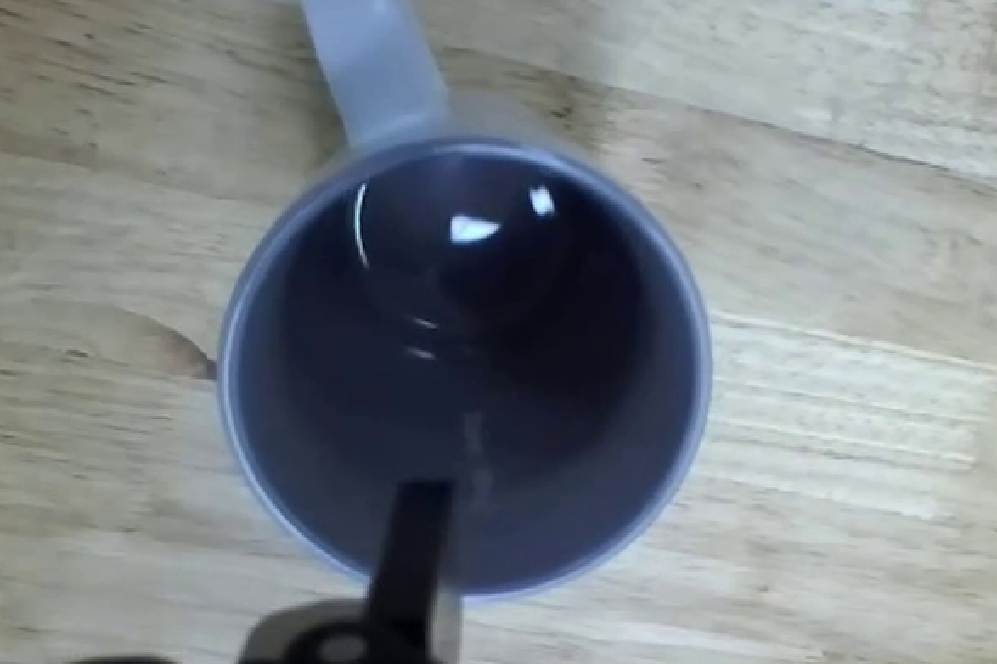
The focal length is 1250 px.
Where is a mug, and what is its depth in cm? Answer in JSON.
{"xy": [466, 333], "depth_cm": 31.7}
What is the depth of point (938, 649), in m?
0.396
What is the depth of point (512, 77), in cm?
31.9
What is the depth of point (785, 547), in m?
0.377
